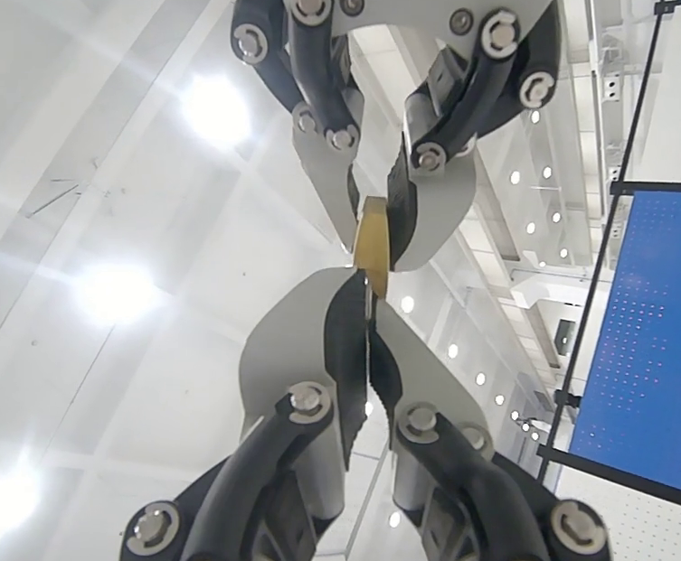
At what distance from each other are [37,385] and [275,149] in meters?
5.841

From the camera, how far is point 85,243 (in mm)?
7242

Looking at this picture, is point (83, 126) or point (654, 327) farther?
point (83, 126)

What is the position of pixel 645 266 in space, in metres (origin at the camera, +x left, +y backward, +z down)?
(-1.491, -1.976, -0.073)

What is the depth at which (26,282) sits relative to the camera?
266.64 inches

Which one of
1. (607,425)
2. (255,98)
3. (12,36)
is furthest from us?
(255,98)

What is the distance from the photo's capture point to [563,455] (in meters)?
1.794

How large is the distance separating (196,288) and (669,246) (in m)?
7.813

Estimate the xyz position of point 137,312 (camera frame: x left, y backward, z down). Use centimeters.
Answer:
(356.3, -784.1, 56.1)

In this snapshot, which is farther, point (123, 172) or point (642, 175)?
point (123, 172)

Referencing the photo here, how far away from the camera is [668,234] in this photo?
198.0cm

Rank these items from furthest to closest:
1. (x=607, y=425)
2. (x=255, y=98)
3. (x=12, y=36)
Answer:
(x=255, y=98) > (x=12, y=36) > (x=607, y=425)

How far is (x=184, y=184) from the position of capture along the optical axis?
26.395 ft

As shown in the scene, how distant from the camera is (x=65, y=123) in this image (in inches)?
267.55

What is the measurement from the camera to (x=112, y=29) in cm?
690.6

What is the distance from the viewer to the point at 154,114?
751.8cm

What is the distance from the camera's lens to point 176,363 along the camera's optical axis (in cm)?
843.6

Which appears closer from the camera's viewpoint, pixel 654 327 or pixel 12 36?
pixel 654 327

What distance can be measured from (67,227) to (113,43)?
2.898 meters

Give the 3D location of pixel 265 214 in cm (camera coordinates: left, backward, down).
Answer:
(151.0, -902.9, -132.8)

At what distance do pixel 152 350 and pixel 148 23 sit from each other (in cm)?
546.2

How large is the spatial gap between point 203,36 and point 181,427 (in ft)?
23.531

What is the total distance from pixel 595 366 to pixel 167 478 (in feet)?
29.212
